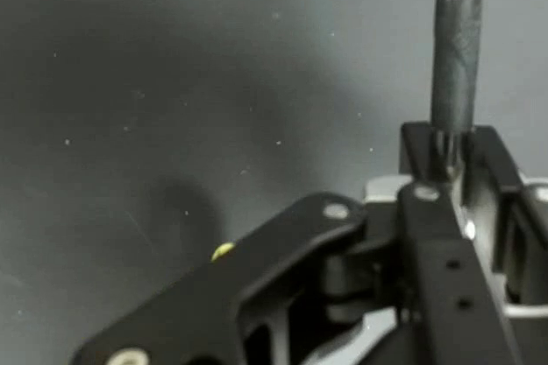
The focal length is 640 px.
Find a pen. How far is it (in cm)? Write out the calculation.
Position in the image: (458, 57)
Opposite edges: (434, 37), (479, 39)
Span in pixels = √((479 - 434)² + (39 - 37)²) = 45 px
Real span ≈ 1.1 cm
Depth = focal length · real span / span in pixels = 640 · 1.1 / 45 = 15.6 cm
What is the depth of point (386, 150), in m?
0.294
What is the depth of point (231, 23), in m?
0.285
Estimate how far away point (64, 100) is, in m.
0.266
